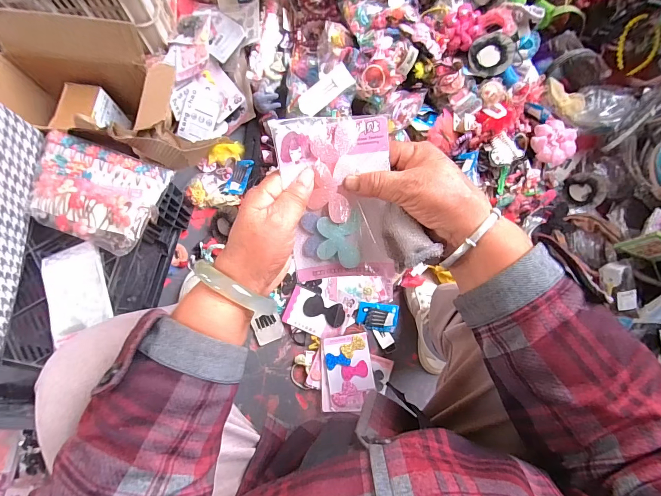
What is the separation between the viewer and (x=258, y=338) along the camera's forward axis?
75.8cm

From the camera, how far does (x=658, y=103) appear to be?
2.551ft

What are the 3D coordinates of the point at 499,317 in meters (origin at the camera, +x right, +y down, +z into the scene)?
(0.129, 0.053, 0.263)

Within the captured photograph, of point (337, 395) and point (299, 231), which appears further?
point (337, 395)

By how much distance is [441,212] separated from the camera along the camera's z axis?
0.874 ft

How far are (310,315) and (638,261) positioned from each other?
2.474ft

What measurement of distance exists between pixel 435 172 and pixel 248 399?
0.66 m

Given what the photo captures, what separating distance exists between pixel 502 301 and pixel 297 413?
1.996ft

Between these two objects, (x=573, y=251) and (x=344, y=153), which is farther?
(x=573, y=251)

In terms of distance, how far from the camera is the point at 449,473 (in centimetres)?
21.3

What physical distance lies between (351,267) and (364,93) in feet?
1.91

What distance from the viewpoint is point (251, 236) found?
255 millimetres

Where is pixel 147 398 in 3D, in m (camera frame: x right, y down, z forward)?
(-0.127, 0.104, 0.238)

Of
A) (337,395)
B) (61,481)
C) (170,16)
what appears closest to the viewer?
(61,481)

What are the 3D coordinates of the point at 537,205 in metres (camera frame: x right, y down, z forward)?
(0.500, -0.103, 0.831)

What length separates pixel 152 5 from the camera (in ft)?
2.64

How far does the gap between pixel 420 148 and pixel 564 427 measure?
9.32 inches

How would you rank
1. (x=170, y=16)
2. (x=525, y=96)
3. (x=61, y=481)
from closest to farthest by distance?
(x=61, y=481) < (x=525, y=96) < (x=170, y=16)

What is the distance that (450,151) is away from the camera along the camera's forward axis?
79.5 cm

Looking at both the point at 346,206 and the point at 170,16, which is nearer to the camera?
the point at 346,206

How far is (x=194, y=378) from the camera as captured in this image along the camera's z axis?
247 mm

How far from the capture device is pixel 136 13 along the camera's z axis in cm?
78.6

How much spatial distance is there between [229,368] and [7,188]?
1.837 feet
